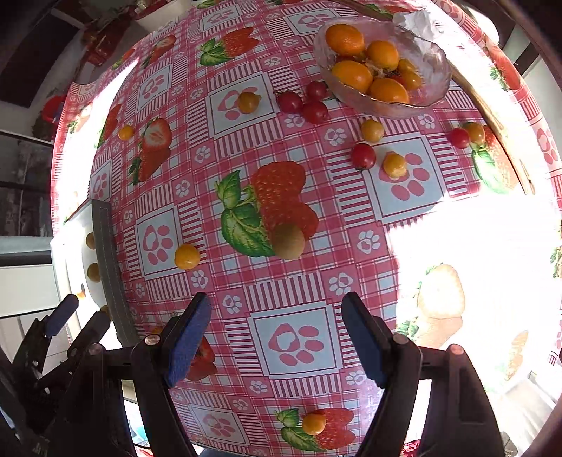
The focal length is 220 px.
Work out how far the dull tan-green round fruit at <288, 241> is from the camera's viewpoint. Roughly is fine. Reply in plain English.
I'd say 0.16 m.

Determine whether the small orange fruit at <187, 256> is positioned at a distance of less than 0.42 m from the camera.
Yes

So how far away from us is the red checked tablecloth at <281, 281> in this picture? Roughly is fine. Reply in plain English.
Roughly 0.18 m.

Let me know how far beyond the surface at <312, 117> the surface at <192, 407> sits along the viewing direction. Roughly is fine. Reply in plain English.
I'd say 0.04 m.

